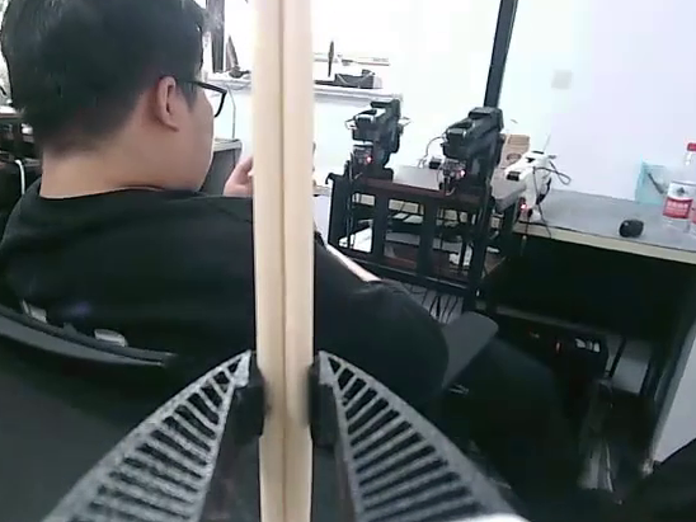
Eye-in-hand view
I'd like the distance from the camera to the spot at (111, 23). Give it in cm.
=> 43.6cm
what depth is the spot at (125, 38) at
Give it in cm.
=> 44.4cm
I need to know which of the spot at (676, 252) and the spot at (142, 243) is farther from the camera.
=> The spot at (676, 252)
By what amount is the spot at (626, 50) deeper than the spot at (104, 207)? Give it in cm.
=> 71.9cm
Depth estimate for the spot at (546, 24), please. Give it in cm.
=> 126.1cm
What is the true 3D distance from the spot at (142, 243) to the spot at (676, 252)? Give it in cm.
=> 87.9cm
